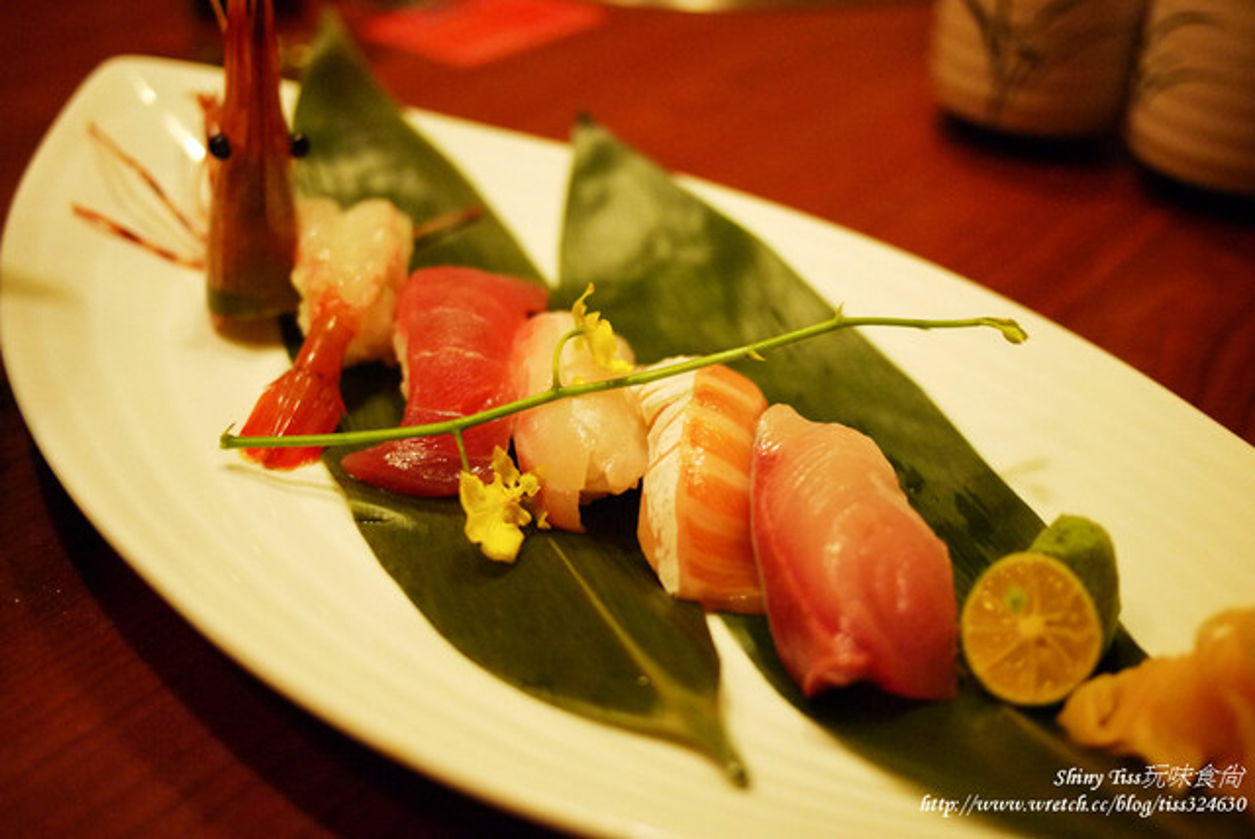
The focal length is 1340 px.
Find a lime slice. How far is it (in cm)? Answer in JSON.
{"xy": [1030, 630], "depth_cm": 25.8}
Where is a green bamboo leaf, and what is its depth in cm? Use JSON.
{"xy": [424, 547], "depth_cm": 29.5}
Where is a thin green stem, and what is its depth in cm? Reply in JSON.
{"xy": [614, 383], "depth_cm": 29.6}
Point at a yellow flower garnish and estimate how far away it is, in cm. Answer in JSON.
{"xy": [499, 508], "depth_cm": 29.4}
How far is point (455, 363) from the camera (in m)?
0.33
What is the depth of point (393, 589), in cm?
28.3
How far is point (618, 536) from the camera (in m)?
0.30
